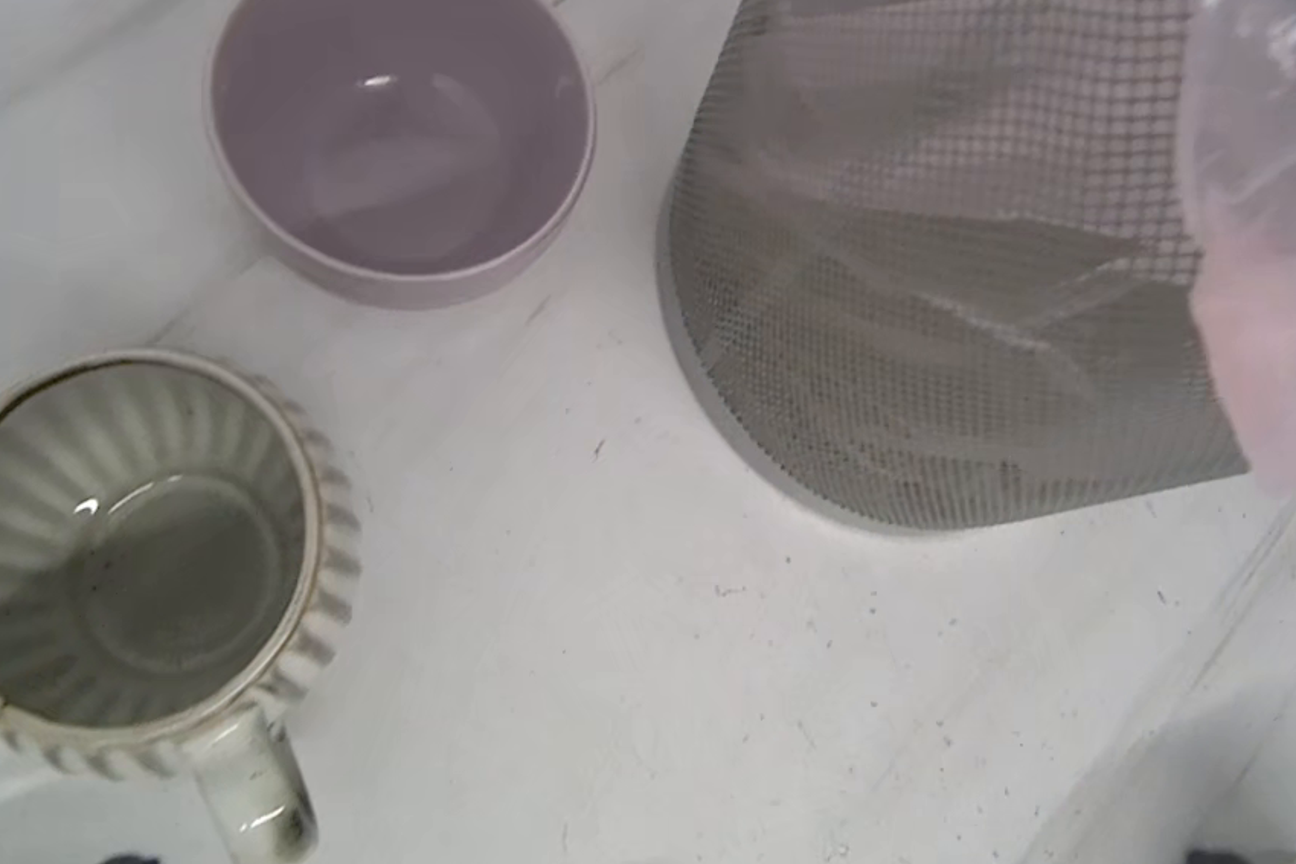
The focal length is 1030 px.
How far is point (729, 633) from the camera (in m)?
0.34
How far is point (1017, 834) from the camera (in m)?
0.35
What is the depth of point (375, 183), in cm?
34.0
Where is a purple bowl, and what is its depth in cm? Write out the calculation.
Pixel: (398, 78)
Endpoints: (260, 221), (548, 11)
Span in pixels = sqrt((548 - 260)^2 + (221 - 11)^2) = 356 px
Actual span ≈ 11.0 cm
Distance from the camera = focal length * actual span / span in pixels = 1030 * 11.0 / 356 = 31.8 cm
